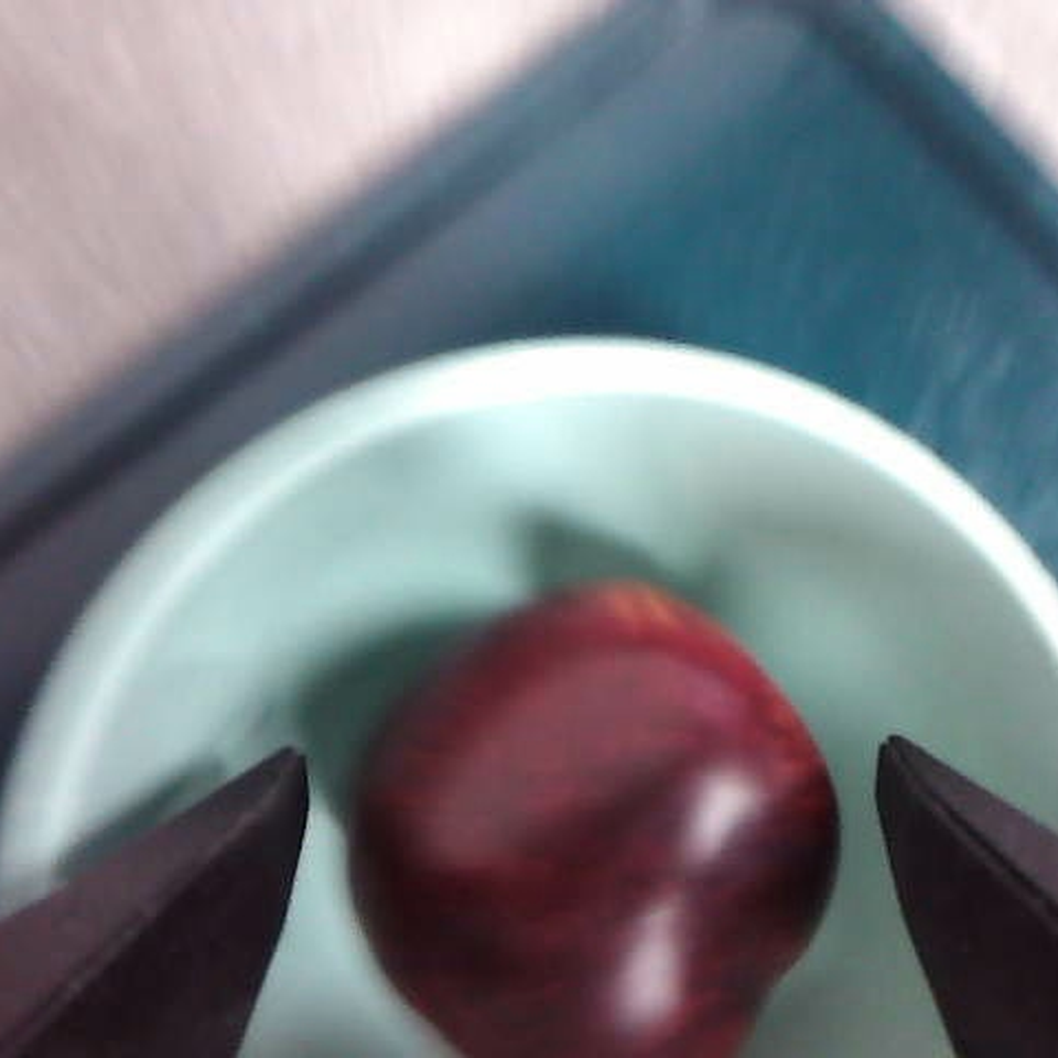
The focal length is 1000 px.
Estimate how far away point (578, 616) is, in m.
0.122
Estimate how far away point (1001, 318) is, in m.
0.191
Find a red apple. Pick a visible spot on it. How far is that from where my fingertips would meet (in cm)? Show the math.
Where the fingertips would meet: at (604, 770), depth ≈ 12.3 cm
Red apple: at (596, 825), depth ≈ 10.7 cm
Ahead = object depth - fingertip depth = 10.7 - 12.3 = -1.6 cm
Right of the fingertips ≈ -0.1 cm
Down from the fingertips ≈ 0.2 cm
Total distance = sqrt(ahead^2 + right^2 + down^2) = sqrt((-1.6)^2 + (-0.1)^2 + 0.2^2) = 1.6 cm
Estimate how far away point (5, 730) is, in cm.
15.6
